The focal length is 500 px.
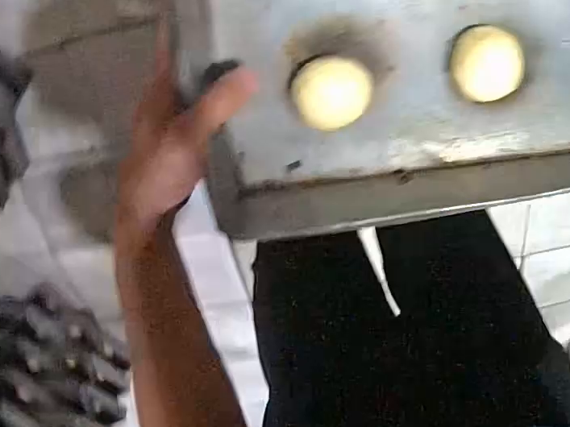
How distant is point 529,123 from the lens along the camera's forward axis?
0.37 m

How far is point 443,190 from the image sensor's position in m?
0.37

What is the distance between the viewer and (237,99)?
0.973 feet

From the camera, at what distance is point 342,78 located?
0.33m

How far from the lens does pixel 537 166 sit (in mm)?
385

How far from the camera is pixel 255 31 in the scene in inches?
12.78

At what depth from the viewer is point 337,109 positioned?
1.116ft

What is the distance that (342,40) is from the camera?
0.33 m

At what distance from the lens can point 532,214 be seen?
1340mm
